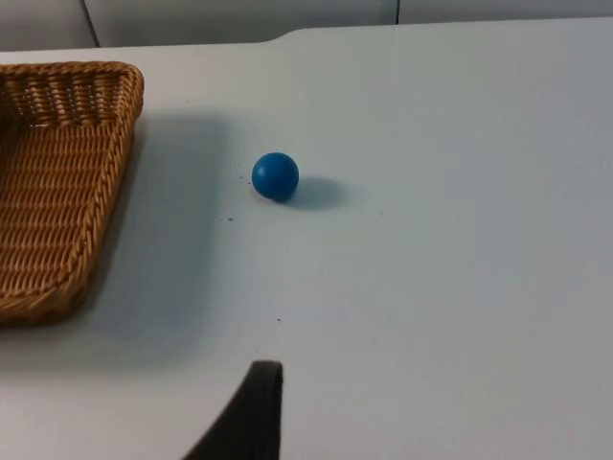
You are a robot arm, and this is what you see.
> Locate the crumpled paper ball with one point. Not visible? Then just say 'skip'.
skip
> Give me the range from the camera to the ball. Not visible? Then just say 'skip'.
It's about 49.8 cm away.
